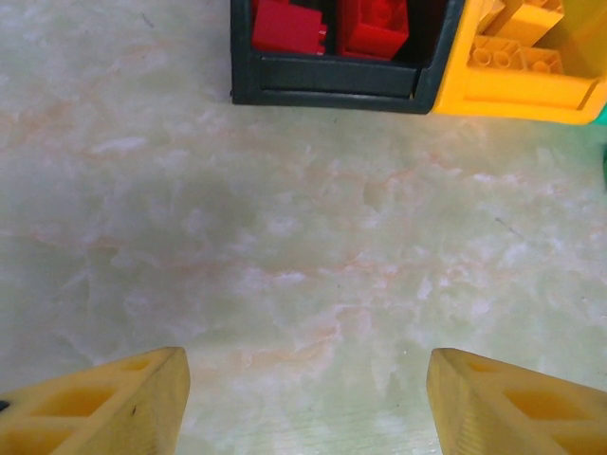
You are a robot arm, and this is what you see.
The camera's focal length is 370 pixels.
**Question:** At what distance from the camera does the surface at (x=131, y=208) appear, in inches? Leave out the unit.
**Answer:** 8.1

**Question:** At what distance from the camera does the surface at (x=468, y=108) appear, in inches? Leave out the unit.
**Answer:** 9.0

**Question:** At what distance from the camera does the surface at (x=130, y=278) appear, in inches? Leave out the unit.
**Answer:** 7.7

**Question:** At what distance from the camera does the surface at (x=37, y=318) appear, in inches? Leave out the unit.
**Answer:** 7.2

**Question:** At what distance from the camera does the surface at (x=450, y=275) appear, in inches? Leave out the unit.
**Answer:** 9.2

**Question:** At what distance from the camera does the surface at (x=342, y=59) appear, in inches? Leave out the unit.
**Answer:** 8.1

